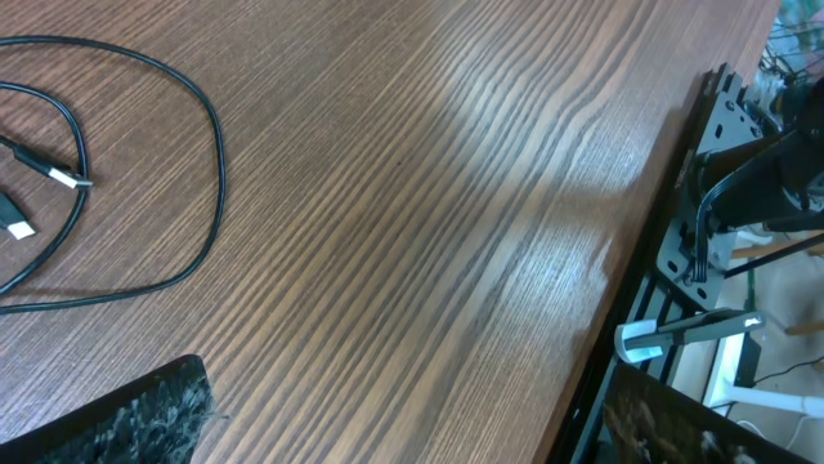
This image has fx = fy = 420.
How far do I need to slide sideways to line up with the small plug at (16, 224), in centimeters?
left 18.5
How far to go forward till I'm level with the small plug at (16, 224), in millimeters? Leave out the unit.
104
